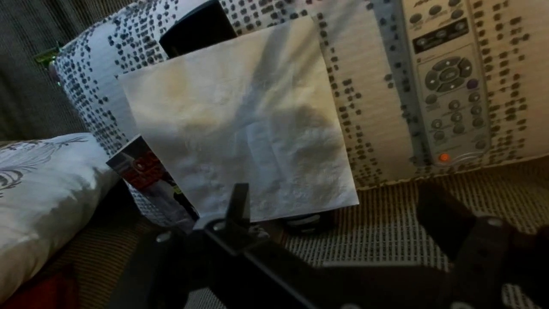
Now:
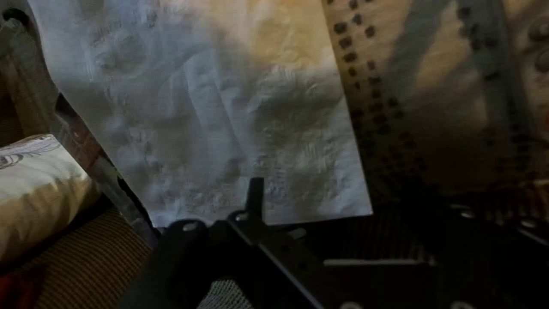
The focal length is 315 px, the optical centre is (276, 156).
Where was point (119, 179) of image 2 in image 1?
[176, 194]
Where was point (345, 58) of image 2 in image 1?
[344, 123]
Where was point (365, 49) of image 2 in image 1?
[355, 119]
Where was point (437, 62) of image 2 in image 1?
[391, 128]
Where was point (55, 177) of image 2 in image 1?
[71, 190]
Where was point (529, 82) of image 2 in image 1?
[431, 143]
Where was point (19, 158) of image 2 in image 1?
[17, 174]
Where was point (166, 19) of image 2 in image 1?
[236, 101]
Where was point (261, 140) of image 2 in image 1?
[296, 168]
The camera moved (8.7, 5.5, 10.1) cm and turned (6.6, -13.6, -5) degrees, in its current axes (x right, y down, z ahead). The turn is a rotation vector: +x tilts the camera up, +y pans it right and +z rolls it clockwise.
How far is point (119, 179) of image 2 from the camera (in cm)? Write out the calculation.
Same point in image 1: (176, 194)
Lens distortion: small
With the camera's turn undone = (176, 194) rotated by (-6.6, 13.6, 5) degrees = (248, 223)
Shift in x = 248 − 119 = 129 px
Pixels from centre = 248 − 276 = -28 px
Depth = (focal length × move right − pixels from centre × move ahead) / shift = (315 × 8.7 − (-28) × 10.1) / 129 = (2740.5 − (-282.8)) / 129 = 3023.3 / 129 = 23.4 cm
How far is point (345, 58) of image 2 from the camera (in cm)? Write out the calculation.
Same point in image 1: (344, 123)
Lens distortion: small
With the camera's turn undone = (344, 123) rotated by (-6.6, 13.6, 5) degrees = (429, 168)
Shift in y = 168 − 58 = 110 px
Pixels from centre = 168 − 156 = 12 px
Depth = (focal length × move down − pixels from centre × move ahead) / shift = (315 × 5.5 − 12 × 10.1) / 110 = (1732.5 − 121.2) / 110 = 1611.3 / 110 = 14.6 cm
